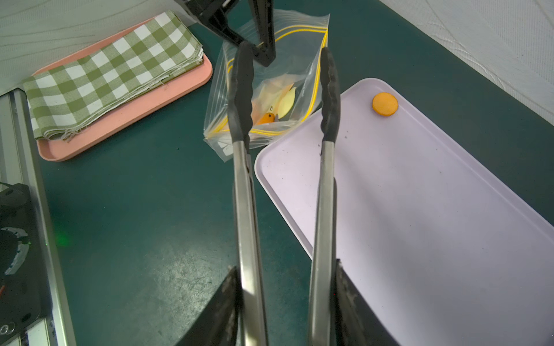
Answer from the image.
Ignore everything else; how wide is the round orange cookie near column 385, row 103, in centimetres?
4.1 centimetres
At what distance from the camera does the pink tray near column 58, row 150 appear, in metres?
0.321 metres
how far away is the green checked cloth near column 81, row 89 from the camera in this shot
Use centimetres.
35.8 centimetres
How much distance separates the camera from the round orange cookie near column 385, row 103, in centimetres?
32.9 centimetres
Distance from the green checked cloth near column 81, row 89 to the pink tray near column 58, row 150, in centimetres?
11.5 centimetres
